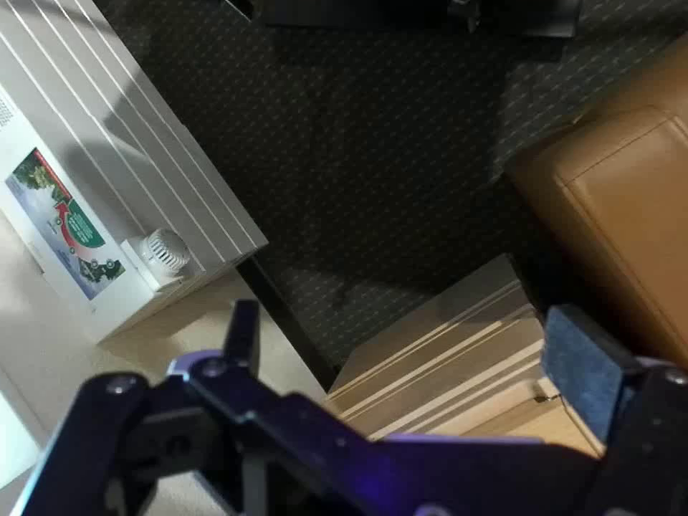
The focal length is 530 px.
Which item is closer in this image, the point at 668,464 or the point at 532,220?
the point at 668,464

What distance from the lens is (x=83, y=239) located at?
2.222ft

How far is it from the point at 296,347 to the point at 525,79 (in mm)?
758

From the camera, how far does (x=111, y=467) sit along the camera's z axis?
8.3 cm

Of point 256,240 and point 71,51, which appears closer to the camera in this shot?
point 71,51

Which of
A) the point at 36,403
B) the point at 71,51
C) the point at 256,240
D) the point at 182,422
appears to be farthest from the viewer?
the point at 256,240

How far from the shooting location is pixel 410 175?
118.6 centimetres

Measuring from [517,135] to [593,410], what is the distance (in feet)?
3.544

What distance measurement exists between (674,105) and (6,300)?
0.817 metres

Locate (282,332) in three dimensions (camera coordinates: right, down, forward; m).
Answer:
(-0.143, 0.171, 1.200)

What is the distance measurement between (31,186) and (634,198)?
2.457 ft

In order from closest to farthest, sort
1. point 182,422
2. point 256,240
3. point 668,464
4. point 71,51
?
1. point 668,464
2. point 182,422
3. point 71,51
4. point 256,240

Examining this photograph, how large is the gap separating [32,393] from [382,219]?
2.665 ft

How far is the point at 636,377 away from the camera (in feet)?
0.416

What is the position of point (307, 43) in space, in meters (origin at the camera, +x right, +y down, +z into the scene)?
(-0.083, -0.484, 1.185)

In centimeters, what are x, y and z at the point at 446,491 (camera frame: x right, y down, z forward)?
(1.5, 3.4, 7.6)

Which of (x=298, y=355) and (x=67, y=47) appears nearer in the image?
(x=67, y=47)

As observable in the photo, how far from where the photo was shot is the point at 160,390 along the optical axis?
0.367 ft

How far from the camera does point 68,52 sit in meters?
0.869

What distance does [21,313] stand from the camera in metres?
0.623

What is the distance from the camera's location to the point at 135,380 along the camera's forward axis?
0.347 ft

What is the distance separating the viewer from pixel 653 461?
0.085 meters

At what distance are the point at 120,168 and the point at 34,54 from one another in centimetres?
21.7
